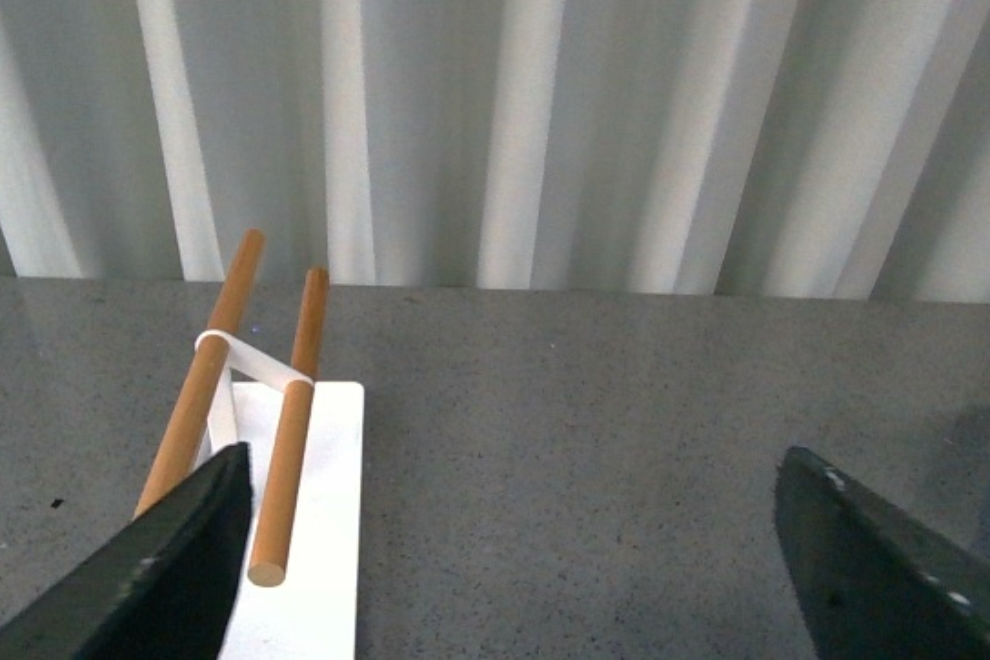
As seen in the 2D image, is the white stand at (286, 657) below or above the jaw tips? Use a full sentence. In the 2D image, the white stand at (286, 657) is below the jaw tips.
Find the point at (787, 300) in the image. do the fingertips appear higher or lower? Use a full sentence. The fingertips are lower in the image.
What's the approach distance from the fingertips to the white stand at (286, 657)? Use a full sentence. Counting only the direction the gripper points, the white stand at (286, 657) is ahead of the jaw tips by 15.5 centimeters.
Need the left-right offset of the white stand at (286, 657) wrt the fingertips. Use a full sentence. Relative to the jaws, the side-to-side position of the white stand at (286, 657) is 8.7 centimeters left.
